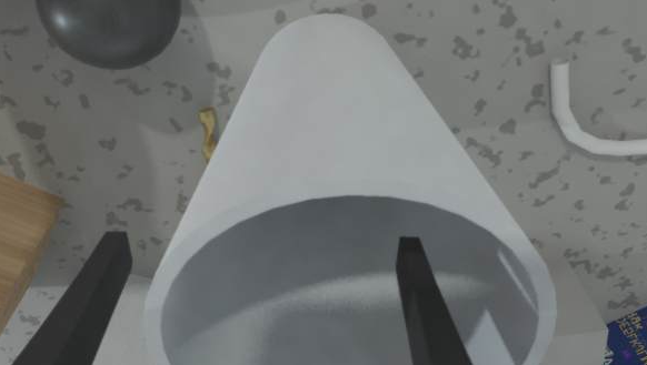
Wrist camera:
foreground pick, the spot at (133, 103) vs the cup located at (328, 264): the cup located at (328, 264)
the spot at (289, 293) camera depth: 14.3 cm
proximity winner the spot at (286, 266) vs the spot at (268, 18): the spot at (286, 266)
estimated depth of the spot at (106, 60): 14.3 cm
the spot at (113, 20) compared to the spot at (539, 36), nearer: the spot at (113, 20)
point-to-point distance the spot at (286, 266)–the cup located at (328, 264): 1.3 cm
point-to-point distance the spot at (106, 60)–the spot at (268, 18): 5.6 cm
